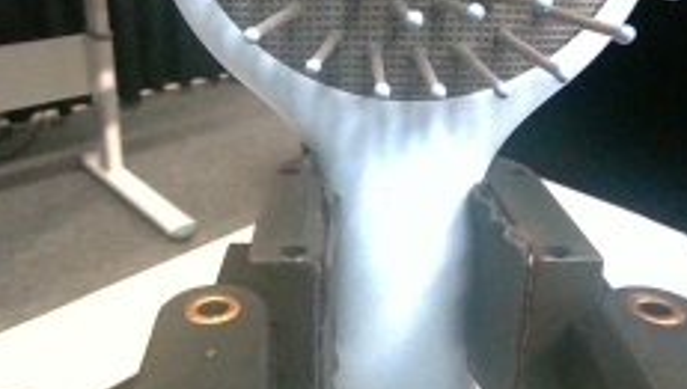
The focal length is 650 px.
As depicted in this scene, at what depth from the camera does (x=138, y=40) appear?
2.082 m

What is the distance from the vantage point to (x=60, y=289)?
1.321 m

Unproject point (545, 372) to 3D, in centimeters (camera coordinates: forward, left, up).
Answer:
(7.6, -2.4, -2.1)

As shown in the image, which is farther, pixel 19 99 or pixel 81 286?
pixel 19 99

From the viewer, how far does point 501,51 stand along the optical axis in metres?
0.083

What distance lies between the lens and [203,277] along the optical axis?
37.2cm

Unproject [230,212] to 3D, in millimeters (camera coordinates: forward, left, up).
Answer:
(1623, 284, -45)

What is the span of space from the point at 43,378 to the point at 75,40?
4.741 feet

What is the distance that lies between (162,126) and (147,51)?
276 mm

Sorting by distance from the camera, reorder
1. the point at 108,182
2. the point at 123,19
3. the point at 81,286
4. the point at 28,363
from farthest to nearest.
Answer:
1. the point at 123,19
2. the point at 108,182
3. the point at 81,286
4. the point at 28,363

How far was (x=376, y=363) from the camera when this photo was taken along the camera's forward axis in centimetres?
9.3

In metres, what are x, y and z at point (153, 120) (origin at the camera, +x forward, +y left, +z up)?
(2.076, 0.615, 0.240)

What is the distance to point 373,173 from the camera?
3.46 inches

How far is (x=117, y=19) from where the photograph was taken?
2003mm

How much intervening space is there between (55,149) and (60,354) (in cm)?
170.9

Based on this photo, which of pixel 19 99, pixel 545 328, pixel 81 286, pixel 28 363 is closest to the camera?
pixel 545 328

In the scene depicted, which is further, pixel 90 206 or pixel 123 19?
pixel 123 19

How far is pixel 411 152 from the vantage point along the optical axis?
8.7cm

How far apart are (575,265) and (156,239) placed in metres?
1.510

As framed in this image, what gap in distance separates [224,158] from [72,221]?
1.560 feet

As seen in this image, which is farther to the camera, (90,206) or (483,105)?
(90,206)

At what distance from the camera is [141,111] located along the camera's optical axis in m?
2.132
